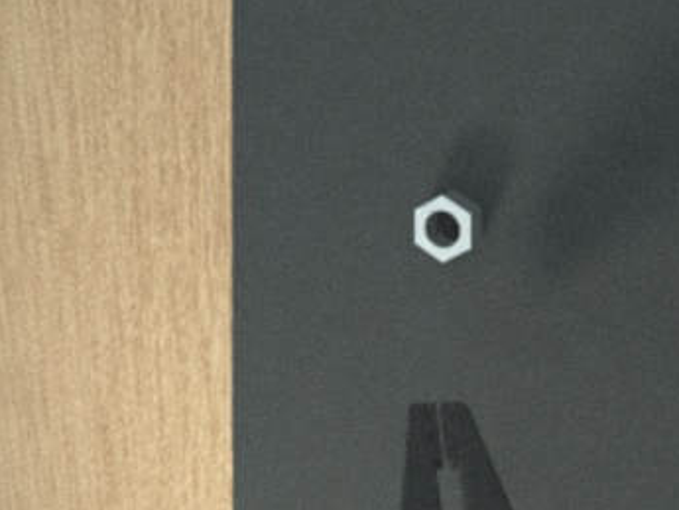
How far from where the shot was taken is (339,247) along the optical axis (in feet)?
0.590

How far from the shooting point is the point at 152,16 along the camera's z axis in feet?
3.759

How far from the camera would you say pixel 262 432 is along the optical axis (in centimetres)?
21.2

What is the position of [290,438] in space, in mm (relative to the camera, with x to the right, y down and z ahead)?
(-14, 53, 207)

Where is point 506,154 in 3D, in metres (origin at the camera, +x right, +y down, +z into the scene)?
(0.035, -0.021, 0.152)

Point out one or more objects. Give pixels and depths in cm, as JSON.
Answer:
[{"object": "nut", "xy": [435, 237], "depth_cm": 16.2}]

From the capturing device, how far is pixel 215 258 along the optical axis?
1219 mm

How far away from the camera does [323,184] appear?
0.582 ft

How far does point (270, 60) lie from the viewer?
0.175 meters

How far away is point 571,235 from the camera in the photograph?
150 millimetres

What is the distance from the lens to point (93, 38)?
1.222 m
